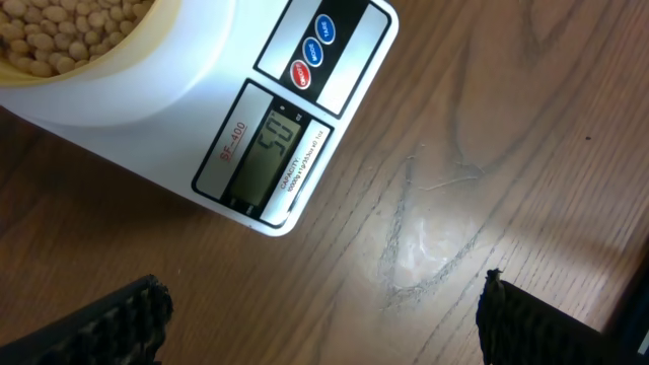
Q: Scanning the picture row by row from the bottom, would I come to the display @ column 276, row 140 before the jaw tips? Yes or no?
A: No.
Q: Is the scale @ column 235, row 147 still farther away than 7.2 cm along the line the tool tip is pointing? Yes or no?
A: Yes.
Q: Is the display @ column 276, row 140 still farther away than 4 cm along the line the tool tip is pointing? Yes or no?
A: Yes.
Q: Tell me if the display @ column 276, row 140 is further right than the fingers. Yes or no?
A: No.
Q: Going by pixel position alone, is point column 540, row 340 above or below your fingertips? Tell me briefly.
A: Point column 540, row 340 appears below the fingertips in the photo.
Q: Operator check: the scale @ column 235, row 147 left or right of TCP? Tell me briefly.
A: From the hand's current position, the scale @ column 235, row 147 is to the left.
